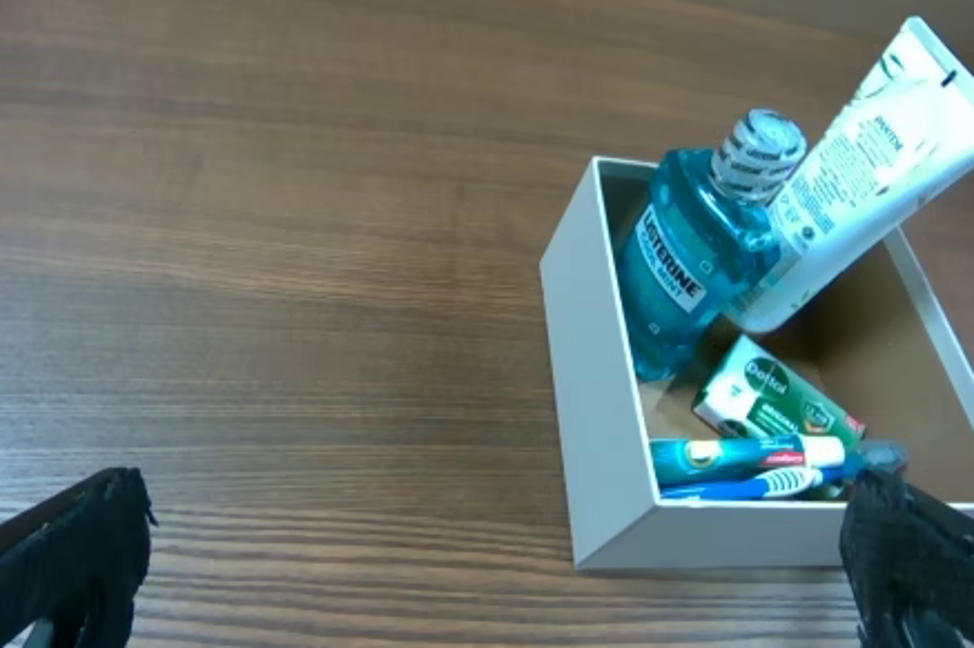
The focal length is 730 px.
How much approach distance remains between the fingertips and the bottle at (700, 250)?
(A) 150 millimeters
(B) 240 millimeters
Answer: (B) 240 millimeters
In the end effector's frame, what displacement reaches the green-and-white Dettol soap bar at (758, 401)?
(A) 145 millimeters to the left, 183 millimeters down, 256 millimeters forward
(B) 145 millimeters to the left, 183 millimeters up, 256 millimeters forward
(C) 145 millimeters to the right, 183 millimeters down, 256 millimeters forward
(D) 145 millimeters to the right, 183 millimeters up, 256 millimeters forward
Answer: (C) 145 millimeters to the right, 183 millimeters down, 256 millimeters forward
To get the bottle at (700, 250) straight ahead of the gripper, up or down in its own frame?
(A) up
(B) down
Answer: (B) down
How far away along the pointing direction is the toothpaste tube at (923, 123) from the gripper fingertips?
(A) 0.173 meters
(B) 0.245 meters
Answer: (B) 0.245 meters
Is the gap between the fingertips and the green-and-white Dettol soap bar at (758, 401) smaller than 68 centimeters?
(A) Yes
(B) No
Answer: (A) Yes
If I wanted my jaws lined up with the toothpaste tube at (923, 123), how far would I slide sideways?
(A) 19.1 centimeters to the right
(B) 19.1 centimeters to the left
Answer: (A) 19.1 centimeters to the right
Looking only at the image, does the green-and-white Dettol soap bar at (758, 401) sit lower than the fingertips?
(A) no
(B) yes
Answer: (A) no
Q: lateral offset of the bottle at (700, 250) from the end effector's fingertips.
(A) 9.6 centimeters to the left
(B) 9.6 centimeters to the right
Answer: (B) 9.6 centimeters to the right
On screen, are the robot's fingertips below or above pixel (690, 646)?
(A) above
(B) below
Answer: (A) above
